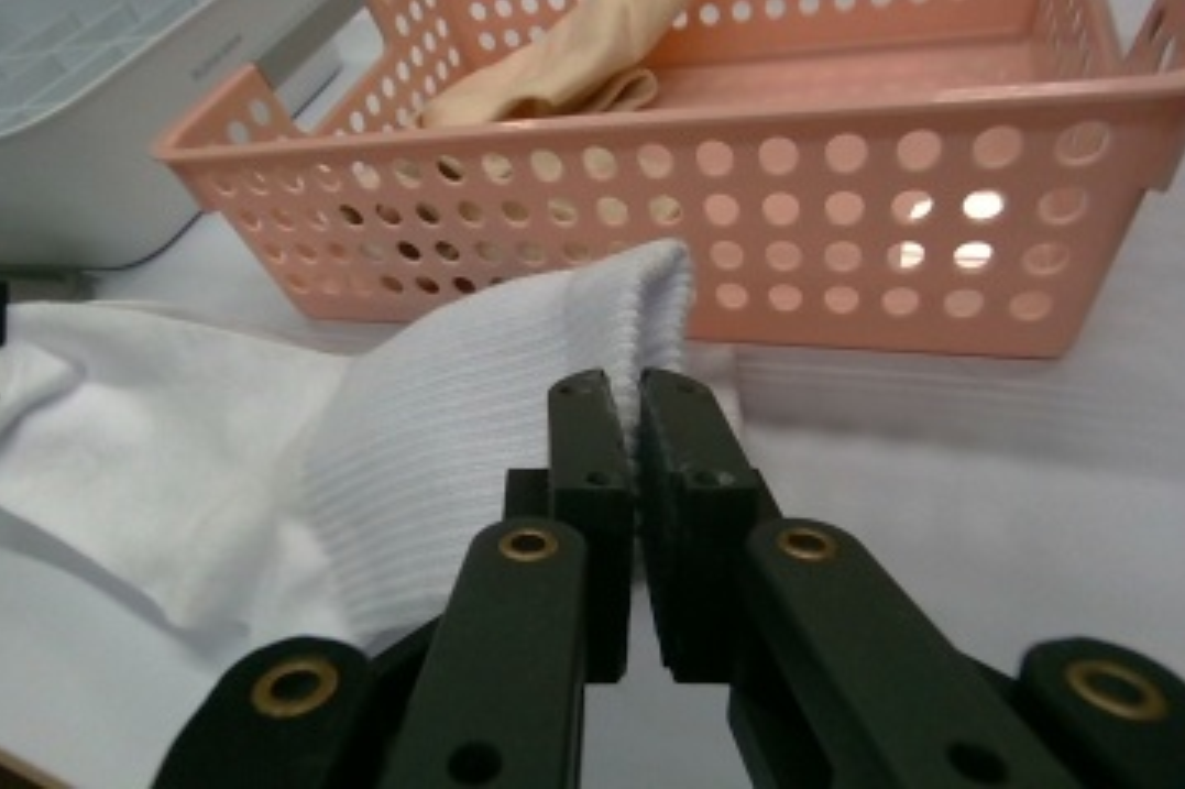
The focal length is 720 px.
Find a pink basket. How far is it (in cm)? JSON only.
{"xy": [896, 153], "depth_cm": 15.9}
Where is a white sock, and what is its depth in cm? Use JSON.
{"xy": [269, 477], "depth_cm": 20.4}
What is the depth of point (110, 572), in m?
0.232
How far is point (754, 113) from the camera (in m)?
0.160
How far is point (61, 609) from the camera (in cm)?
22.8
